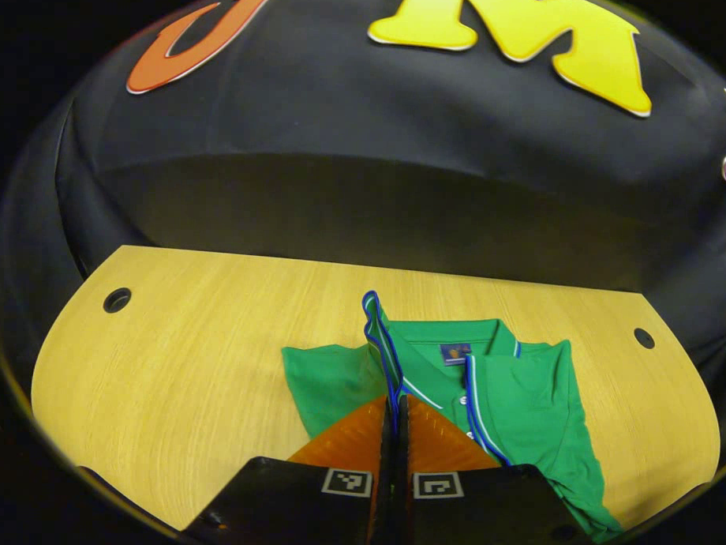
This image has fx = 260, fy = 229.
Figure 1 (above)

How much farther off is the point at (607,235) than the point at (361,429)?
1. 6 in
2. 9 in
1
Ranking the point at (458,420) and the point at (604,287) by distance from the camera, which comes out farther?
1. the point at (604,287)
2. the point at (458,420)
1
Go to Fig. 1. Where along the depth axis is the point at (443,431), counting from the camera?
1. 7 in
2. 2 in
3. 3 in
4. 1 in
3
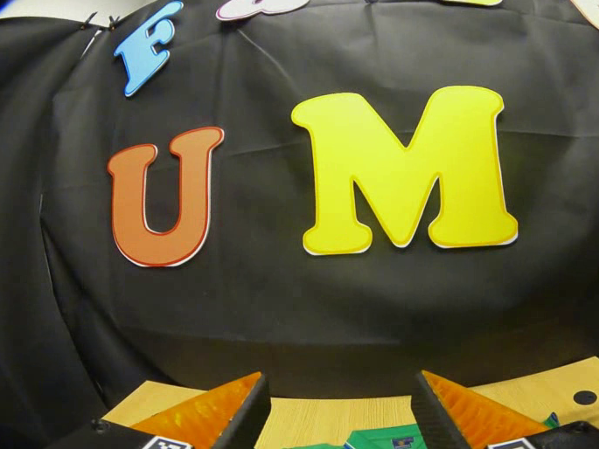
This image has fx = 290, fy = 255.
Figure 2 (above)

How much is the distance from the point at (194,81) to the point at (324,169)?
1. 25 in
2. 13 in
2
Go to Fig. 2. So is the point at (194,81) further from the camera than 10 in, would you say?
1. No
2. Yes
2
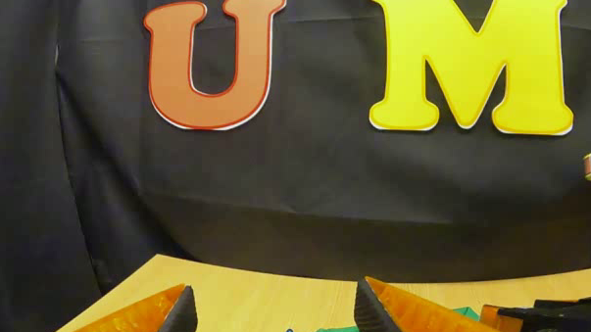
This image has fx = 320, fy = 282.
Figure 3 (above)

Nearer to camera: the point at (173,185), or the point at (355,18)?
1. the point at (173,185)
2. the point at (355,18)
2
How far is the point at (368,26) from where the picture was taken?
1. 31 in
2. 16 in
2
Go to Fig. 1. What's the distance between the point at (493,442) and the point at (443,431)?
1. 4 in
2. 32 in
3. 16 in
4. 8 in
1
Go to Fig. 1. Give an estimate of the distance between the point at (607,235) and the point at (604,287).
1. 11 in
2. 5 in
2
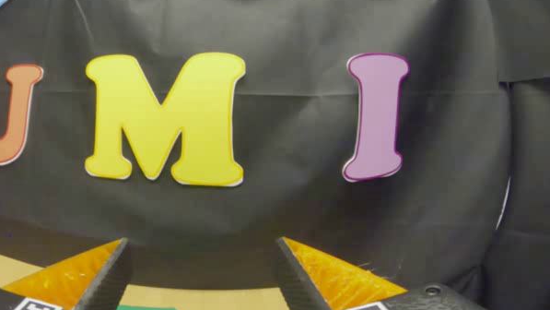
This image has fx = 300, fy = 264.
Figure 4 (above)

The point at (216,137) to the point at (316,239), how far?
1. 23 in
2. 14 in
2
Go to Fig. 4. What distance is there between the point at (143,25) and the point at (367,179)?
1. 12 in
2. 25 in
2
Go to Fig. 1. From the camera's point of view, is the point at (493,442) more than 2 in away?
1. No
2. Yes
2
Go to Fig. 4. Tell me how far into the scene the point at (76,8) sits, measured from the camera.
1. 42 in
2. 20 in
2
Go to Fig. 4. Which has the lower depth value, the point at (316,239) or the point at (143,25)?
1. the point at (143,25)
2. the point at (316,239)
1
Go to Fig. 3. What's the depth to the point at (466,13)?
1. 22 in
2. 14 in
2
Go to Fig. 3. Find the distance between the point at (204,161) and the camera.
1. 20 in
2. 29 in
1
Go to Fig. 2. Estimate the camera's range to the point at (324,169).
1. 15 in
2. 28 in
1
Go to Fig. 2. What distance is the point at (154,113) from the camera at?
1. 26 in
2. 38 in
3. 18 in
3
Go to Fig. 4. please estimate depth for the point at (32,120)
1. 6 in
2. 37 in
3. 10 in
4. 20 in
4
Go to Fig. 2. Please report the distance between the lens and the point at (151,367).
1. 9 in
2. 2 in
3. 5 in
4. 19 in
4
